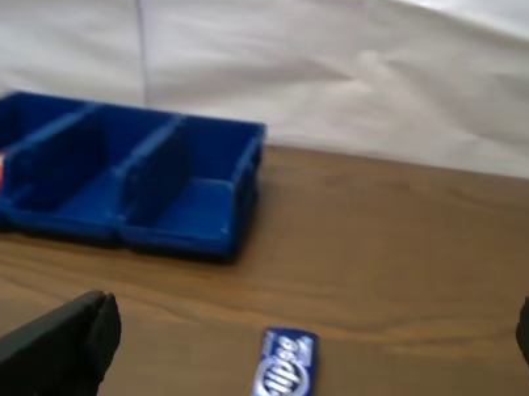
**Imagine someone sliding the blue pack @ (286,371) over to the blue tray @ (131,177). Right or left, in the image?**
left

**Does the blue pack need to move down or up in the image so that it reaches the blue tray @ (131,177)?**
up

